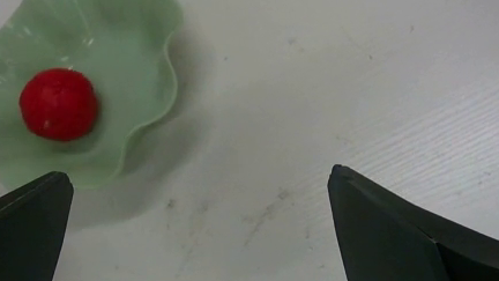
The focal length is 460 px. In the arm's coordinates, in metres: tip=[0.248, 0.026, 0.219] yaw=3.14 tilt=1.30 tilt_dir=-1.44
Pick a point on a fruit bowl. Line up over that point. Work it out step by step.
Fruit bowl: at (97, 20)
Spot straight below the gripper: (331, 250)
Gap right in the image: about -0.202 m
Gap up in the image: about 0.235 m
Image right, in the arm's axes = (cos(yaw), sin(yaw)) = (cos(3.14), sin(3.14)) = (-1.000, 0.002)
Image up, in the arm's axes = (-sin(yaw), cos(yaw)) = (-0.002, -1.000)
Move = gap right * image right + gap up * image up = -0.202 * (-1.000, 0.002) + 0.235 * (-0.002, -1.000) = (0.202, -0.235) m
Goal = tip + move = (0.248, 0.026) + (0.202, -0.235) = (0.450, -0.209) m
Distance to move = sqrt(0.202^2 + (-0.235)^2) = 0.310 m
Lined up before the move (within 0.02 m)? 0.310 >= 0.02, so no
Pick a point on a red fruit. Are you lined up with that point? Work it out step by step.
Red fruit: at (58, 103)
Spot straight below the gripper: (331, 250)
Gap right in the image: about -0.207 m
Gap up in the image: about 0.130 m
Image right, in the arm's axes = (cos(yaw), sin(yaw)) = (cos(3.14), sin(3.14)) = (-1.000, 0.002)
Image up, in the arm's axes = (-sin(yaw), cos(yaw)) = (-0.002, -1.000)
Move = gap right * image right + gap up * image up = -0.207 * (-1.000, 0.002) + 0.130 * (-0.002, -1.000) = (0.207, -0.130) m
Goal = tip + move = (0.248, 0.026) + (0.207, -0.130) = (0.455, -0.104) m
Distance to move = sqrt(0.207^2 + (-0.130)^2) = 0.244 m
Lined up (within 0.02 m)? 0.244 >= 0.02, so no
